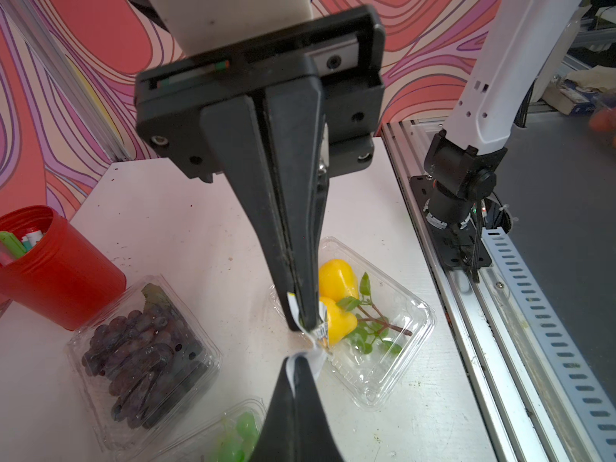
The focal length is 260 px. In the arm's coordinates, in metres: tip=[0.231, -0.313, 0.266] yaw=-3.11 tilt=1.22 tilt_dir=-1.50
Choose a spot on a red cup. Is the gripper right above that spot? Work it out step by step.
Red cup: pixel (62, 280)
Where the gripper would land: (320, 445)
Gap right in the image ~ -0.328 m
Gap up in the image ~ 0.156 m
Image right, in the arm's axes = (cos(yaw), sin(yaw)) = (cos(-3.11), sin(-3.11)) = (-1.000, -0.032)
Image up, in the arm's axes = (-sin(yaw), cos(yaw)) = (0.032, -1.000)
Move = gap right * image right + gap up * image up = -0.328 * (-1.000, -0.032) + 0.156 * (0.032, -1.000) = (0.333, -0.146) m
New position = tip + move = (0.231, -0.313) + (0.333, -0.146) = (0.564, -0.459) m
Distance to move = sqrt(0.333**2 + (-0.146)**2) = 0.364 m
Lined up (within 0.02 m)? 0.364 >= 0.02, so no
